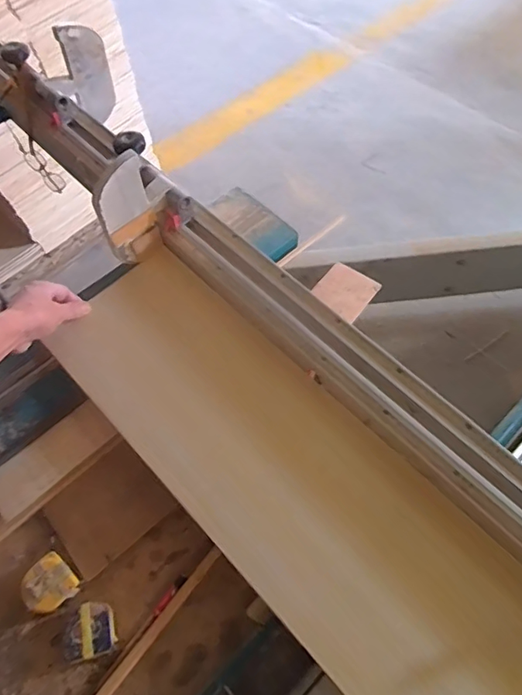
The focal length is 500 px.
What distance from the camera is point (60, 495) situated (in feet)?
2.027

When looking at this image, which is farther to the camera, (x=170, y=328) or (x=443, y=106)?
(x=443, y=106)

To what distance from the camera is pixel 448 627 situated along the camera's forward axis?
50.7 centimetres

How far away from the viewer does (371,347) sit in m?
0.601

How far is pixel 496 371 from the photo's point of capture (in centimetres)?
140.3

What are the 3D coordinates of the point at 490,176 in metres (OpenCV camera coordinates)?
(0.812, -0.607, 1.778)

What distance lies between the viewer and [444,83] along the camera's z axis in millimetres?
2057

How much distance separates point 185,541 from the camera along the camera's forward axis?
599 mm

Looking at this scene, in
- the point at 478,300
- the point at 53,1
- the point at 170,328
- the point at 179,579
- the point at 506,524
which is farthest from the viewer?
the point at 478,300

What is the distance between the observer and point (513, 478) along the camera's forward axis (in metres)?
0.529

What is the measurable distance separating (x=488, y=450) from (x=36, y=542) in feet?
1.741

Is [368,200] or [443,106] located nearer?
[368,200]

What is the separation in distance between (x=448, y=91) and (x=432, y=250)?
114.0 cm

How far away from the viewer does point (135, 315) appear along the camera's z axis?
0.717 meters

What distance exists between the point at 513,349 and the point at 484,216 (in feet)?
1.714

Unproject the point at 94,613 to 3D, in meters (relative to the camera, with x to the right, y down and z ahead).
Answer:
(-0.182, 0.291, 0.549)

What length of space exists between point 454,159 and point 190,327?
1.525m

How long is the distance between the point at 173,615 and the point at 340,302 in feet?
1.515

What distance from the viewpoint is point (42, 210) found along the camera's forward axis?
1528mm

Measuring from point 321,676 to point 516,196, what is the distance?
1684 millimetres

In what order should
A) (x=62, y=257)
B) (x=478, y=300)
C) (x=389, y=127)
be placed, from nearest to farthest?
(x=478, y=300)
(x=62, y=257)
(x=389, y=127)

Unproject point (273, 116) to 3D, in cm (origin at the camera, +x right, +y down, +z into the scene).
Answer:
(4.6, -87.7, 190.7)
